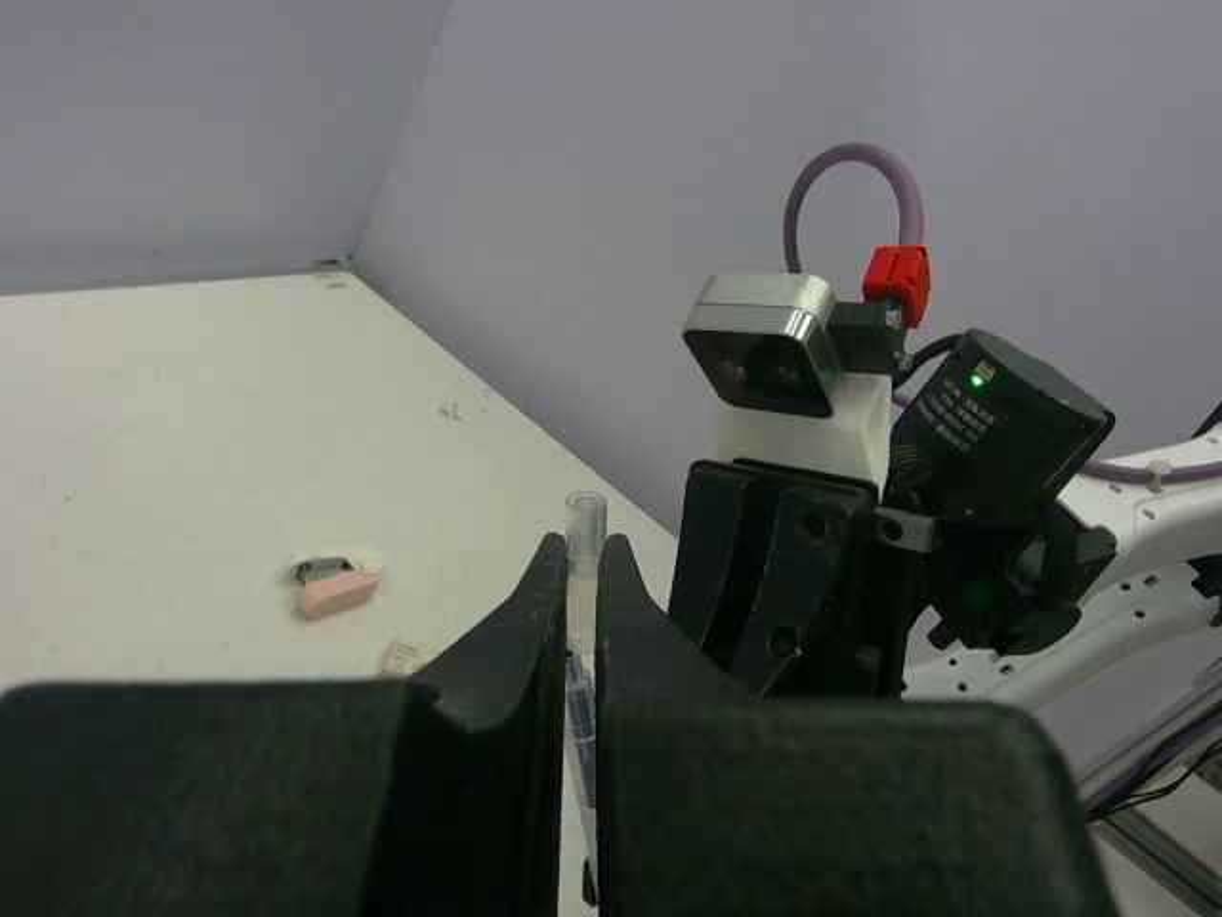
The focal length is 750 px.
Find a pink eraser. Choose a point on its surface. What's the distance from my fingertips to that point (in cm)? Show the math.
Where the fingertips would meet: at (581, 587), depth ≈ 14.8 cm
Pink eraser: at (325, 597), depth ≈ 49.8 cm
Forward = object depth − fingertip depth = 49.8 − 14.8 = 35.0 cm
Right of the fingertips ≈ -19.2 cm
Down from the fingertips ≈ 6.5 cm
Straight-line distance = √(forward² + right² + down²) = √(35.0² + (-19.2)² + 6.5²) = 40.4 cm
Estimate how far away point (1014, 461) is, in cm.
26.1
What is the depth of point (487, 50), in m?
0.816
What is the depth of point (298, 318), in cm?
77.9
